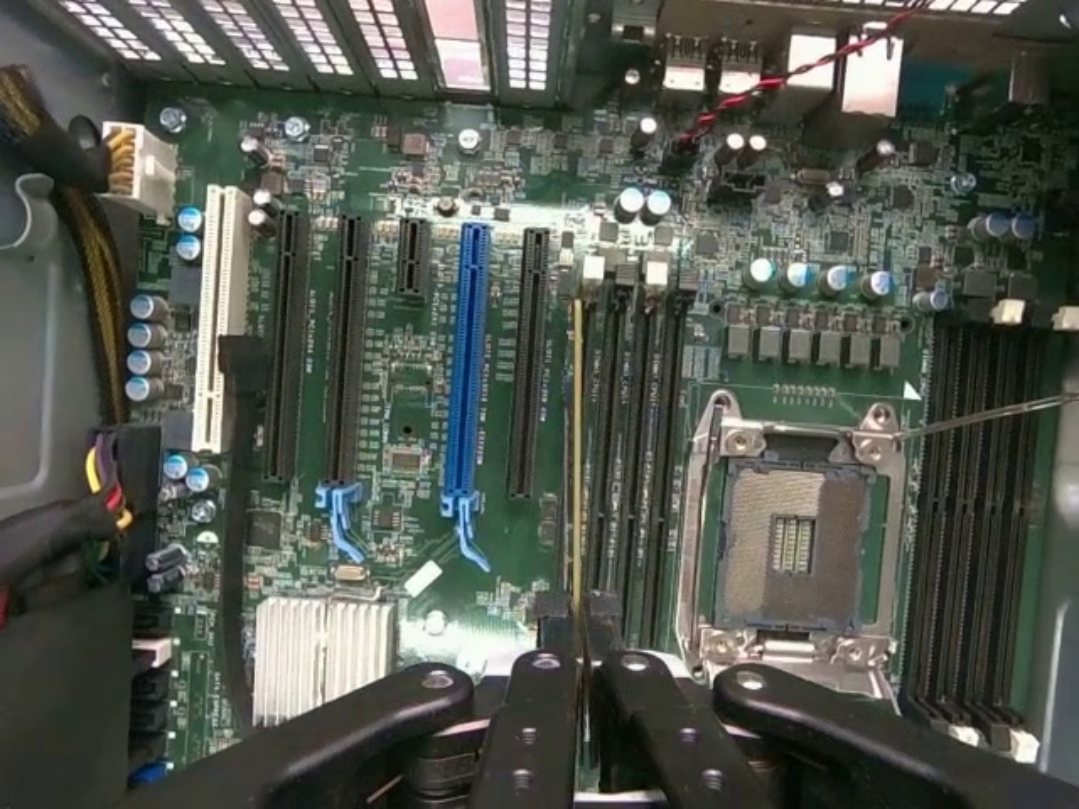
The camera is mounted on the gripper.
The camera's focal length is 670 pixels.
Operator: Let's figure out how wide the empty processor socket is. Report lengths in cm.
Robot: 4.8
Operator: What depth does the camera see the empty processor socket at, in cm?
Robot: 22.9
